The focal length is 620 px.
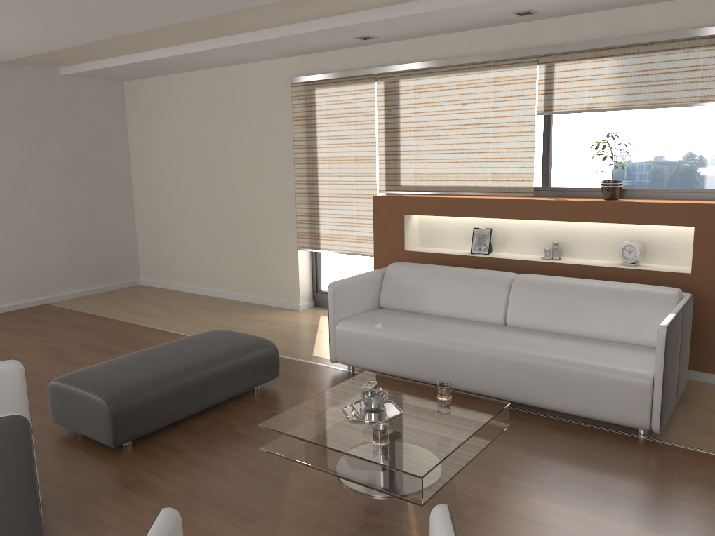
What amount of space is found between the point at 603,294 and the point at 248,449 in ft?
7.85

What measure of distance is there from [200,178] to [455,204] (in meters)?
3.25

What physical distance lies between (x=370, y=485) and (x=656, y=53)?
3.41 meters

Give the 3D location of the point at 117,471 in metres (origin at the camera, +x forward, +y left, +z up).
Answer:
(3.17, 1.22, -1.03)

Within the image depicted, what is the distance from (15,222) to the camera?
6657 millimetres

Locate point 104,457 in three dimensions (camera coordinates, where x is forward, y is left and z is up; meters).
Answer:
(3.31, 1.34, -1.01)

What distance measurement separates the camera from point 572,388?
3531mm

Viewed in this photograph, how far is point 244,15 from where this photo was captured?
4.58 metres

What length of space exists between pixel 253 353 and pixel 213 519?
1.45 m

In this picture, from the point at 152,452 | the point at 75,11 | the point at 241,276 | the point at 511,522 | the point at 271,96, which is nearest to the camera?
the point at 511,522

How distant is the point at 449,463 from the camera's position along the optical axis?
2.80 meters

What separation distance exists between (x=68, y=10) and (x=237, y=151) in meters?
2.72

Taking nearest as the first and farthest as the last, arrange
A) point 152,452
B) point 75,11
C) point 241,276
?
point 152,452 < point 75,11 < point 241,276

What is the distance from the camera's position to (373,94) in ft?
18.0

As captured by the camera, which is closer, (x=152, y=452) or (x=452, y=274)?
(x=152, y=452)

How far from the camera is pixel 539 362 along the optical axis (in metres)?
3.62

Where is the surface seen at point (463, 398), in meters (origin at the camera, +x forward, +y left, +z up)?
(3.23, -0.55, -0.68)

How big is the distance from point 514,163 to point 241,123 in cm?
304

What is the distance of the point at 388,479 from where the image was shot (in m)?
2.55

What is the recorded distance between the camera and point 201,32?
5170mm

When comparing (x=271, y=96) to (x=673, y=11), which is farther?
(x=271, y=96)

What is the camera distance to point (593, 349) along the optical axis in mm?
3753

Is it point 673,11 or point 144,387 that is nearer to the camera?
point 144,387
